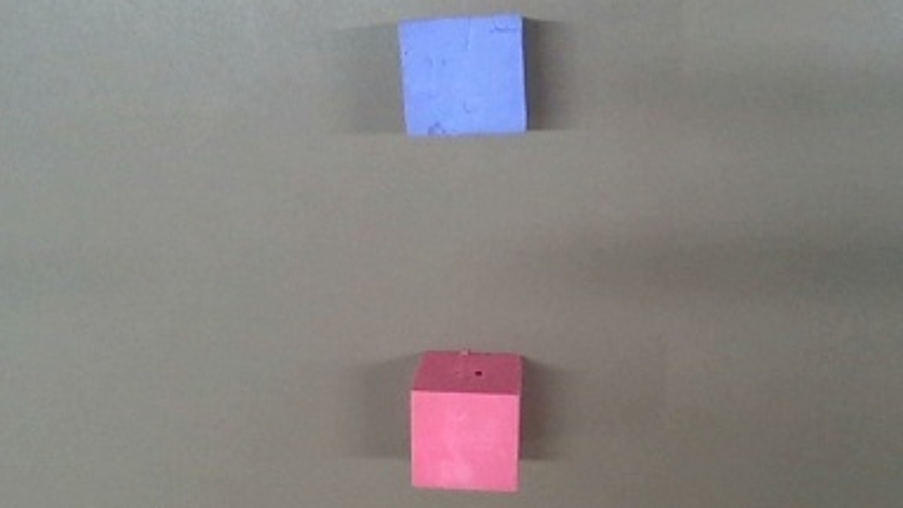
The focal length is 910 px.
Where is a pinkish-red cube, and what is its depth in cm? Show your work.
Position in the image: (466, 396)
Endpoints: (463, 487), (469, 353)
Span in pixels = sqrt((469 - 463)**2 + (487 - 353)**2) = 134 px
Real span ~ 7.7 cm
Depth = focal length * real span / span in pixels = 910 * 7.7 / 134 = 52.3 cm
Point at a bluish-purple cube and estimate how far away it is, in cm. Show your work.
Position in the image: (459, 62)
Endpoints: (404, 78), (523, 73)
Span in pixels = sqrt((523 - 404)**2 + (78 - 73)**2) = 119 px
Real span ~ 6.1 cm
Depth = focal length * real span / span in pixels = 910 * 6.1 / 119 = 46.6 cm
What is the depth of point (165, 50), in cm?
52.3
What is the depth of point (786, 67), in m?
0.510
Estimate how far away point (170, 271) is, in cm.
55.5
